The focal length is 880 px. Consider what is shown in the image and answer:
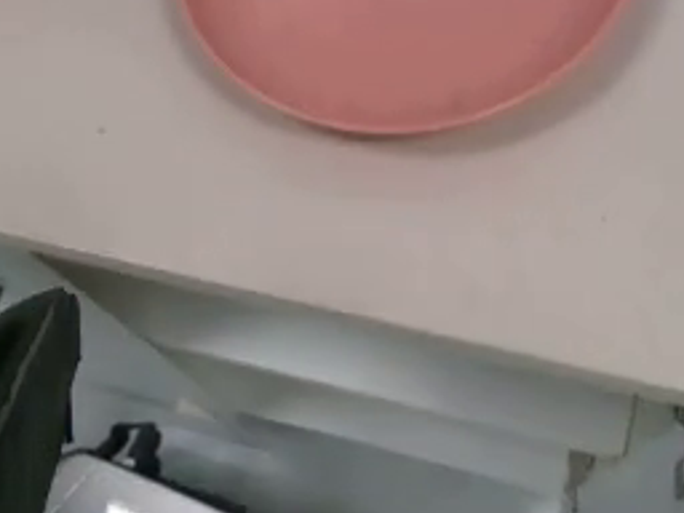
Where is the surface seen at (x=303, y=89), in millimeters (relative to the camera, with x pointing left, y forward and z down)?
(15, 335, -62)

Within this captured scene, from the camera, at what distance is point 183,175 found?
0.331 m

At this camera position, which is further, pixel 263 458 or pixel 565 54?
pixel 263 458

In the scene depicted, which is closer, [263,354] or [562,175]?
[562,175]

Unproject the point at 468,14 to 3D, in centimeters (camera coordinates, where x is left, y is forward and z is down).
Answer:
(-4.9, 35.3, -9.4)

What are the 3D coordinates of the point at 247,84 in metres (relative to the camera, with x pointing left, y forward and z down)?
(0.036, 0.330, -0.063)

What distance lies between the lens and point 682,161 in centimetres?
31.6

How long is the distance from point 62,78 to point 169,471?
31.66 inches

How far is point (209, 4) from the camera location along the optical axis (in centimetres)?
35.2

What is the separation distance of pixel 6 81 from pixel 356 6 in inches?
5.65

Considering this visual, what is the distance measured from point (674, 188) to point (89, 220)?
214 mm

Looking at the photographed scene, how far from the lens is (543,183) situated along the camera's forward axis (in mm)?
317

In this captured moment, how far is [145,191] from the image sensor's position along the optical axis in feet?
1.083

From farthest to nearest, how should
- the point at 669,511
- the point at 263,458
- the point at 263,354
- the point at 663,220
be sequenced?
the point at 263,458, the point at 263,354, the point at 669,511, the point at 663,220

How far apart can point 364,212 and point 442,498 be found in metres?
0.762

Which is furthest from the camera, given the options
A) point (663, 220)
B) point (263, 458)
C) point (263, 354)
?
point (263, 458)

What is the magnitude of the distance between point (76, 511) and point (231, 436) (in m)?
0.210

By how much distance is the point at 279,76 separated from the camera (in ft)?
1.109

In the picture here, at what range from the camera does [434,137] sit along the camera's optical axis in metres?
0.328

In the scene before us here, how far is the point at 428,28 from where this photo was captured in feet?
1.154

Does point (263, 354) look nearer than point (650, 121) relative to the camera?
No

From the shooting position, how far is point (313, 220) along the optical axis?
31.9 cm

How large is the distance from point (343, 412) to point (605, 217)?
2.210 feet
